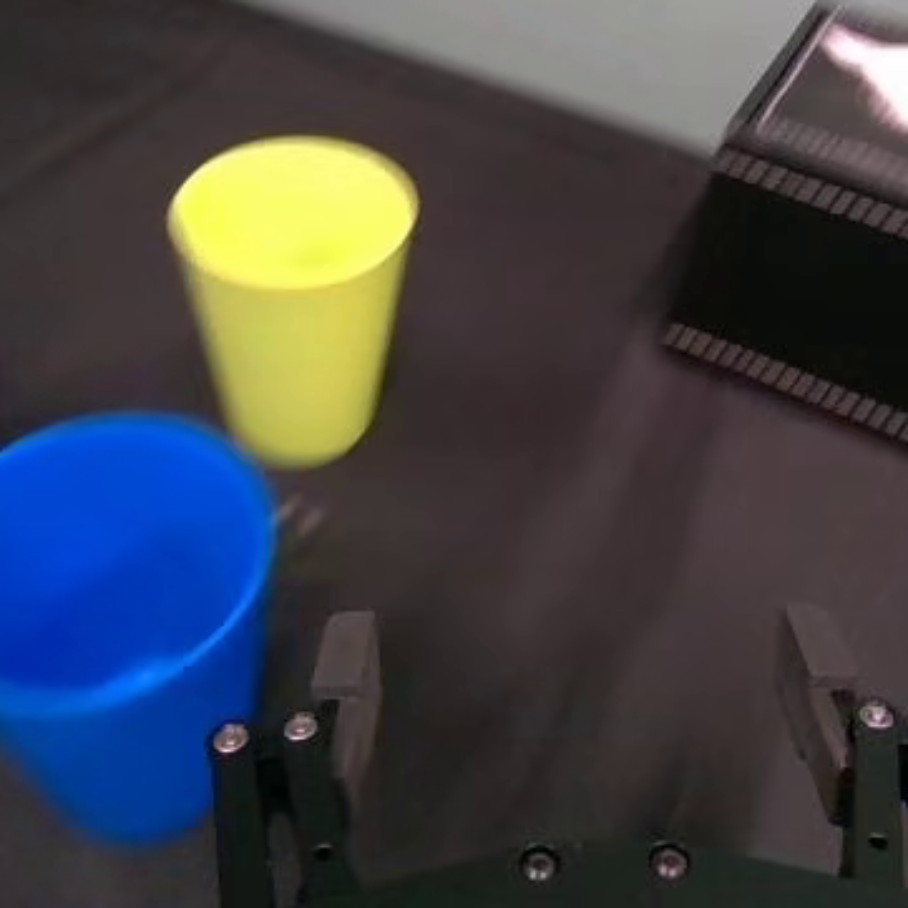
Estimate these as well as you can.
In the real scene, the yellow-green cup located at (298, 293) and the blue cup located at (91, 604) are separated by 88 mm, point to point.
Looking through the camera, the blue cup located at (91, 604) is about 230 mm away.
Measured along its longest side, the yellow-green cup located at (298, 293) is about 95 mm.
